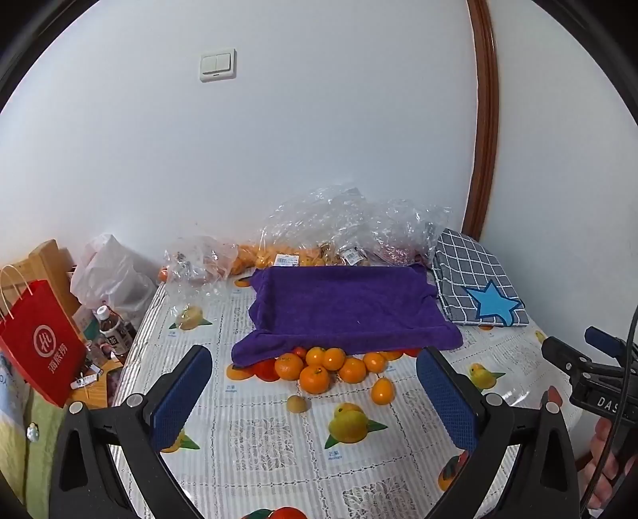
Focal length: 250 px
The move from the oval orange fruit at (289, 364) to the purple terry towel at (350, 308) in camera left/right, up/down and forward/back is 106 millimeters right, 61 millimeters up and 140 millimeters forward.
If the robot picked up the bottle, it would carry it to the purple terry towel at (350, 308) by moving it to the right in the frame.
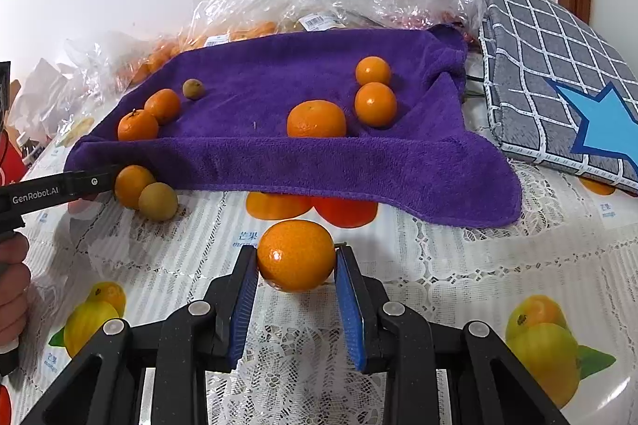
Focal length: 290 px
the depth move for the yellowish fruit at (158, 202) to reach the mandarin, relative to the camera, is closer
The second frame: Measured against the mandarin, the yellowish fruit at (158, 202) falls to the left in the image.
